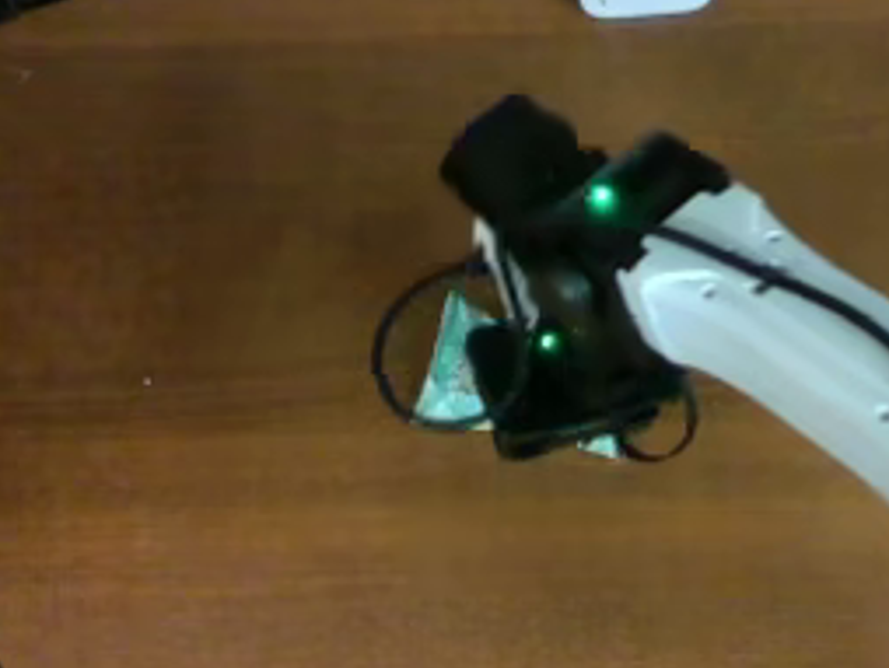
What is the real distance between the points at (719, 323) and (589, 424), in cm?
21.7
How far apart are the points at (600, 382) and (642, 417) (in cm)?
6.9
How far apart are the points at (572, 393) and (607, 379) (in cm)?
2.4
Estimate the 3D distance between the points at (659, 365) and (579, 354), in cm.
8.3
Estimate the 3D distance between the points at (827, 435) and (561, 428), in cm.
23.8
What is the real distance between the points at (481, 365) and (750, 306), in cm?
24.0
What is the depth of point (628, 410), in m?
0.81
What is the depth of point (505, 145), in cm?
71.4
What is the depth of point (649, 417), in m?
0.83
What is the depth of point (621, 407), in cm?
80.6
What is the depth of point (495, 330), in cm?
80.7
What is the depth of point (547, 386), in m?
0.79
